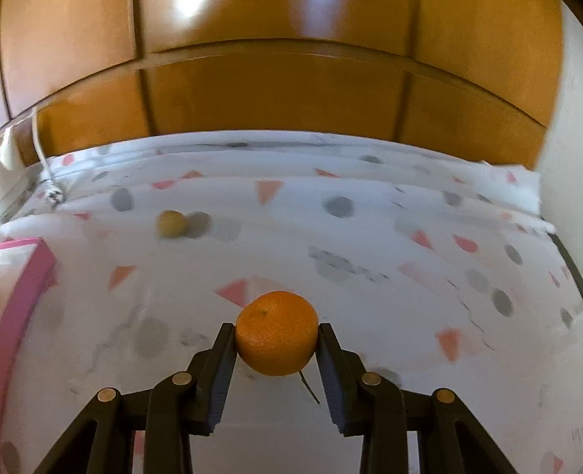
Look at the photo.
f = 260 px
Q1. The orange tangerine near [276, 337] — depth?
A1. Seen from the camera, the orange tangerine near [276, 337] lies at a depth of 9.3 centimeters.

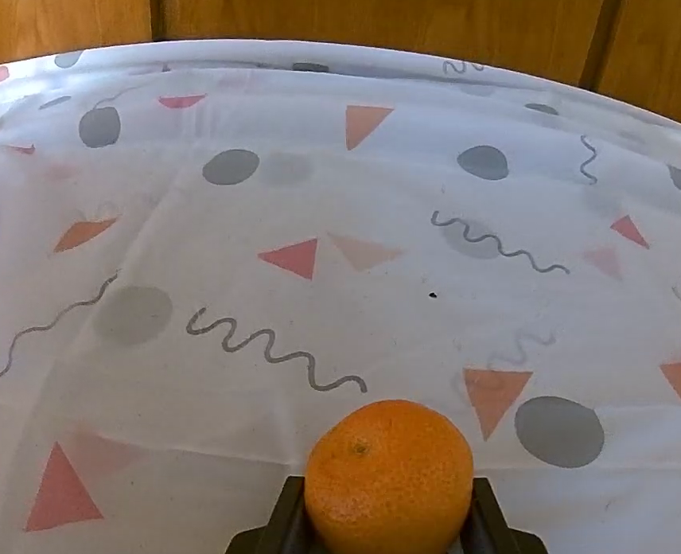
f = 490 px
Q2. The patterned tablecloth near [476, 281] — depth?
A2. Seen from the camera, the patterned tablecloth near [476, 281] lies at a depth of 19.4 centimeters.

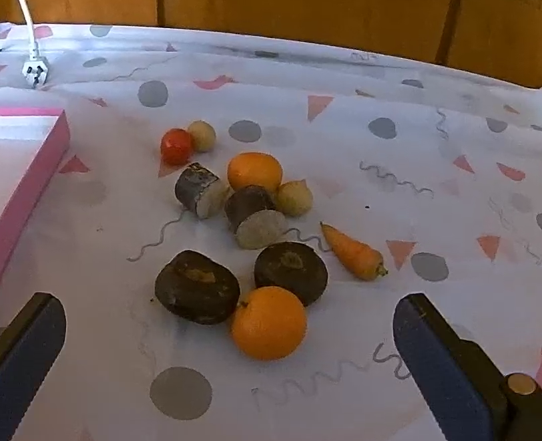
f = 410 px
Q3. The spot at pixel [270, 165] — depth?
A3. Seen from the camera, the spot at pixel [270, 165] lies at a depth of 29.3 centimeters.

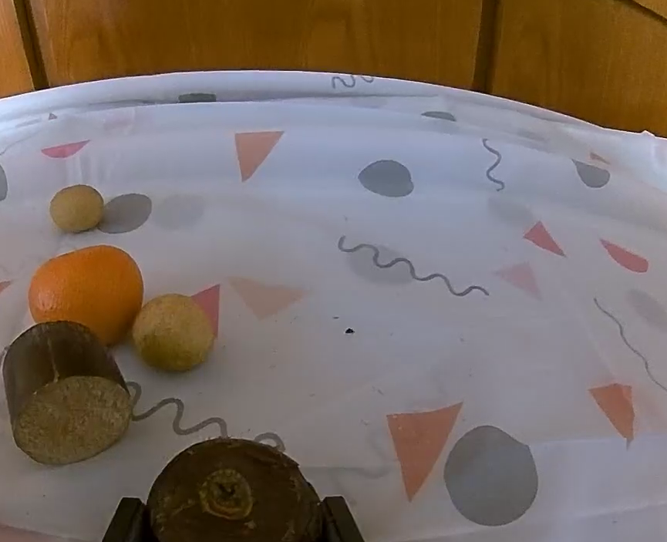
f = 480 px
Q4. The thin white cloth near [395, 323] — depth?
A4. Seen from the camera, the thin white cloth near [395, 323] lies at a depth of 17.5 centimeters.

